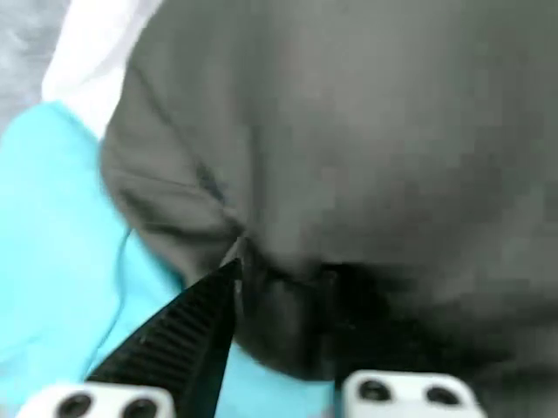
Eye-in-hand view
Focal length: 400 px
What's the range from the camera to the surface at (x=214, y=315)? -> Around 0.101 m.
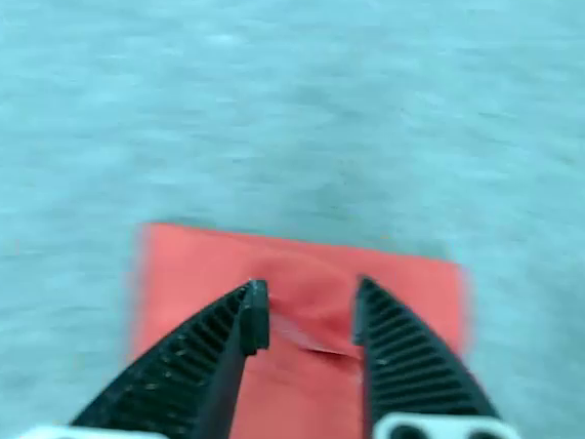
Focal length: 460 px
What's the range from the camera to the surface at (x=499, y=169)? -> Around 0.306 m.
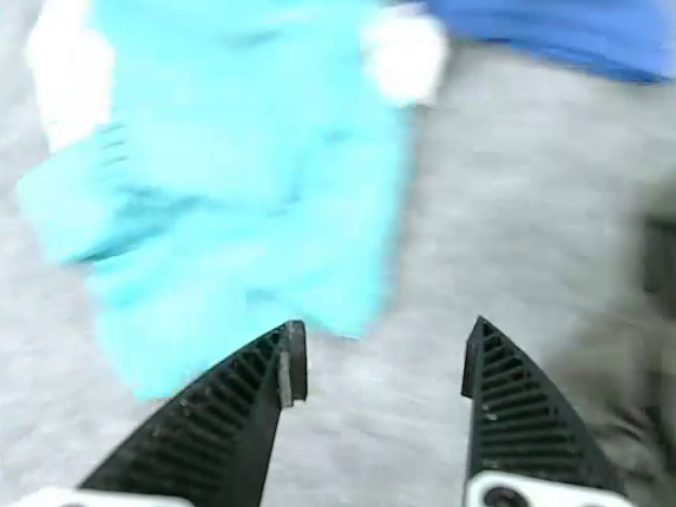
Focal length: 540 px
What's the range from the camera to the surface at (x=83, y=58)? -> Around 0.222 m.
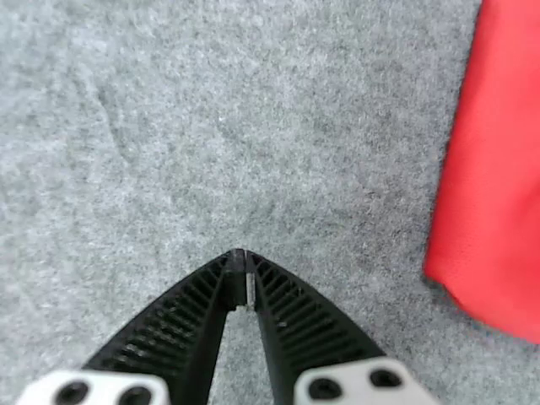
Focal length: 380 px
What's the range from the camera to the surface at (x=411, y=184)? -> Around 0.157 m.
